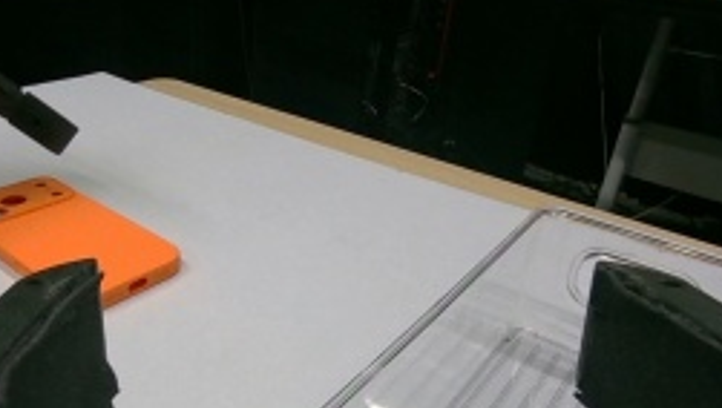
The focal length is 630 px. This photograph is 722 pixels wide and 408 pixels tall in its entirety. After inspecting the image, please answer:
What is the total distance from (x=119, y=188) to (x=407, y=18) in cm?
183.4

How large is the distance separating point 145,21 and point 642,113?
121.9cm

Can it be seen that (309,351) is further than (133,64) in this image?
No

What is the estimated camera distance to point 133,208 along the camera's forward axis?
419 mm

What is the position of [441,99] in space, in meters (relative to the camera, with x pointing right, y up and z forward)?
(0.265, 0.351, 2.197)

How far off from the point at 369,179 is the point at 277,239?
0.423 feet

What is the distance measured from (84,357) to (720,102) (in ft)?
6.71

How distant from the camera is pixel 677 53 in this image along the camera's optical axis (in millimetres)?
1830

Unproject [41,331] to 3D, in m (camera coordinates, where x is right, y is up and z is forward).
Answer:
(-0.038, -0.015, 0.070)

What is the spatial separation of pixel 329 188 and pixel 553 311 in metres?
0.21

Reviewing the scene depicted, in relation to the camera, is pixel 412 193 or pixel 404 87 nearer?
pixel 412 193

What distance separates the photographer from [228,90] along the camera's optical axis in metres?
1.72

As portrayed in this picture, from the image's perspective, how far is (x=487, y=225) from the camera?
0.46 meters

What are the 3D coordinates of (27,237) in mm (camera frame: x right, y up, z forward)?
(-198, -19, 349)

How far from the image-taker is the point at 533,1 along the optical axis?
1736 mm

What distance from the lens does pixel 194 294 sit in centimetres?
33.8

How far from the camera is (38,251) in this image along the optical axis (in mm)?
338

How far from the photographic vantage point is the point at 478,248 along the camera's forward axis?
1.388 ft

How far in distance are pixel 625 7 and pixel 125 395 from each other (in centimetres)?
104.1

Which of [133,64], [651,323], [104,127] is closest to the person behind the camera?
[651,323]

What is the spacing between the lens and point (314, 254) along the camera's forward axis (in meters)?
0.39

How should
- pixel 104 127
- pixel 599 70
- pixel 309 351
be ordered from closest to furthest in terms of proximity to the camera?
pixel 309 351 → pixel 104 127 → pixel 599 70

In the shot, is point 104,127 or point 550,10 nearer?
point 104,127
